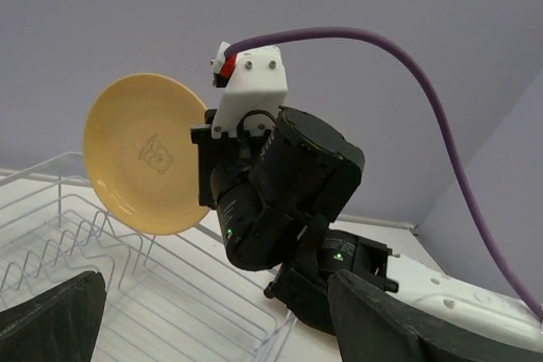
<question>Euclidean distance, fingertips → the dish rack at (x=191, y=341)? Measure in inches. No need to be exact.</question>
<answer>17</answer>
<question>quick check: the plate at (x=140, y=151) left or right of the tool tip</question>
<answer>left</answer>
<question>Determine the axial distance between the fingertips and the plate at (x=140, y=151). Measure in inches. No need to be exact.</question>
<answer>13</answer>
